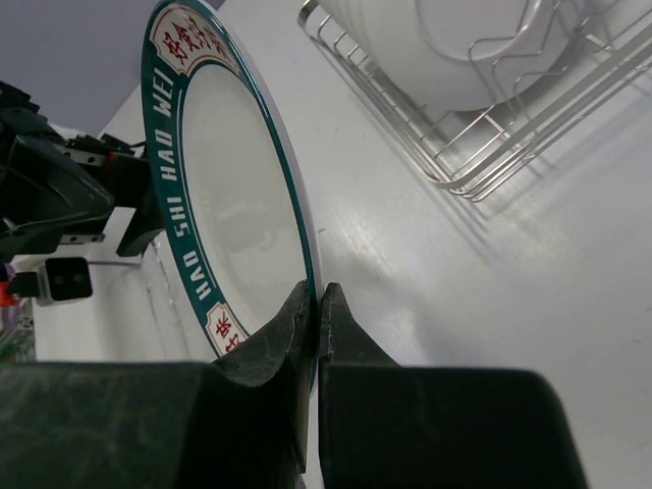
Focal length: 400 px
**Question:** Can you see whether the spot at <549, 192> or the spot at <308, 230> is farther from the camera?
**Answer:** spot at <549, 192>

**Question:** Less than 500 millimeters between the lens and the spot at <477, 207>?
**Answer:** yes

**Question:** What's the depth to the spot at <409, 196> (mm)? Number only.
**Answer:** 449

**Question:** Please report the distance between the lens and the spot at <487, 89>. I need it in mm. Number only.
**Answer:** 380

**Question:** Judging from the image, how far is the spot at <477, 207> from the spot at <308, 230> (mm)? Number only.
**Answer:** 313

